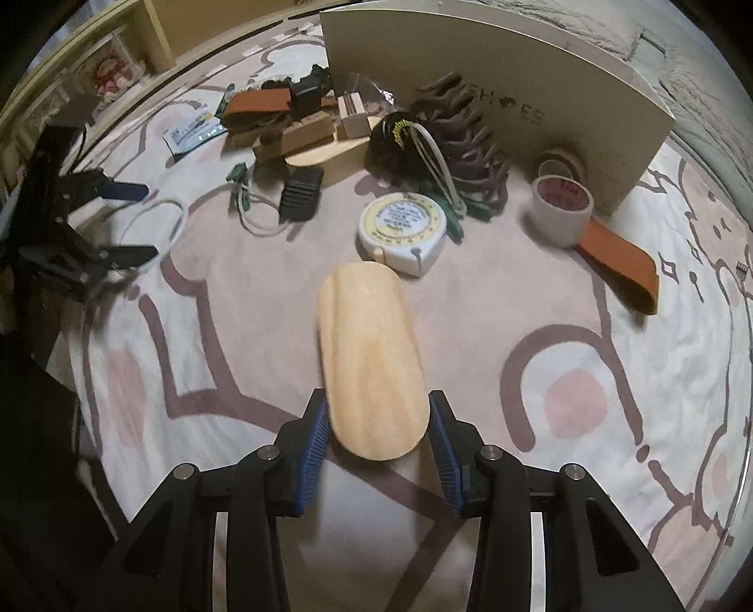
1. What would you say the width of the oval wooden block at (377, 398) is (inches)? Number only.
1.5
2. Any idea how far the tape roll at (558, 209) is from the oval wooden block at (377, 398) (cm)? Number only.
14.8
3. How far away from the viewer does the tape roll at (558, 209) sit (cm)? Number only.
14.0
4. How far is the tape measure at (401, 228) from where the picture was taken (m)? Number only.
0.153
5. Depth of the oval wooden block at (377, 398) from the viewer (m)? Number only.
0.104
